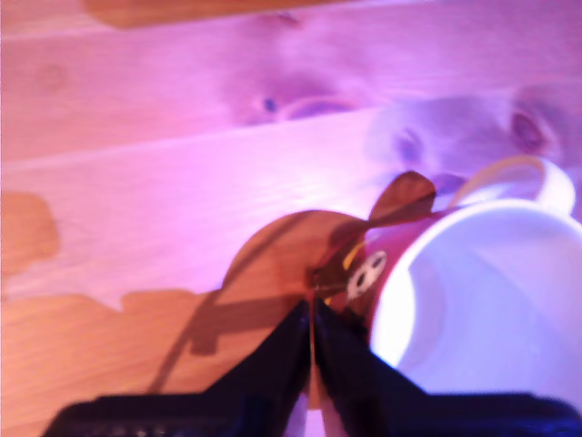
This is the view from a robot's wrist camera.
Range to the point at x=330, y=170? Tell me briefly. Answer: Around 19.4 cm.
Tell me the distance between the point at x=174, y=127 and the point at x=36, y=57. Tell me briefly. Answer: About 5.9 cm, straight-line.
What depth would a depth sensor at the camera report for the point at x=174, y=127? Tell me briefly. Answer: Close to 17.8 cm.
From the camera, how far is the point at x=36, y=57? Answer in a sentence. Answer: It's about 16.6 cm away.
